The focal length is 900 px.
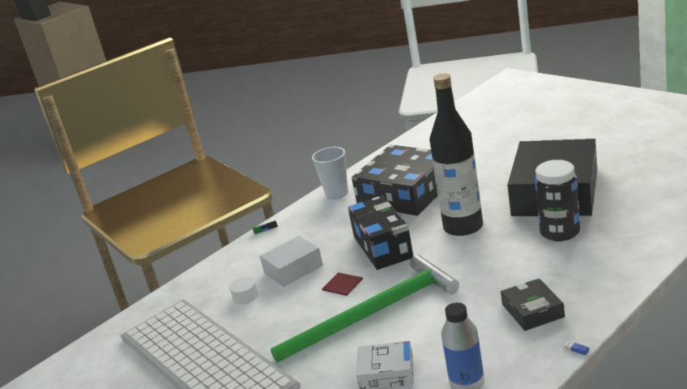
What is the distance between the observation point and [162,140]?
165.67 inches

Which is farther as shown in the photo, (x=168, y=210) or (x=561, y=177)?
(x=168, y=210)

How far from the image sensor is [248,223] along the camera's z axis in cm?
334.4

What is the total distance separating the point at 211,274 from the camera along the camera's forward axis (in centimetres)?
170.4

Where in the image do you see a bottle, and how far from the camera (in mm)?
[454, 164], 1589 mm

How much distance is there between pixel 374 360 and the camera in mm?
1344

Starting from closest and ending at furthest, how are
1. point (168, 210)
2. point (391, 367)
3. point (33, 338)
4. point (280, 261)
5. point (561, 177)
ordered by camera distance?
point (391, 367) < point (561, 177) < point (280, 261) < point (168, 210) < point (33, 338)

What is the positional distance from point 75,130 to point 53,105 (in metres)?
0.102

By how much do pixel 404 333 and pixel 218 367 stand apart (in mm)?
301

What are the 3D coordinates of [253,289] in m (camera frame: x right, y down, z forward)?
(-0.159, 0.169, 1.595)

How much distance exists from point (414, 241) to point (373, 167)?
219 mm

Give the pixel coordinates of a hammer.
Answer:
(369, 307)

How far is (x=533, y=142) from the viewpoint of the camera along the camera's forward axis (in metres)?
1.781

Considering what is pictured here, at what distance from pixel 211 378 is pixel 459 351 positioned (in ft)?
1.316

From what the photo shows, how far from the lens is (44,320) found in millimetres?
3013

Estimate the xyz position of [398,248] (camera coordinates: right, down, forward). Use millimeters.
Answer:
(99, 96, 1604)

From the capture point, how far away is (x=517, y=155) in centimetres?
174.6

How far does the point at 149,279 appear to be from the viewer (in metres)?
2.359
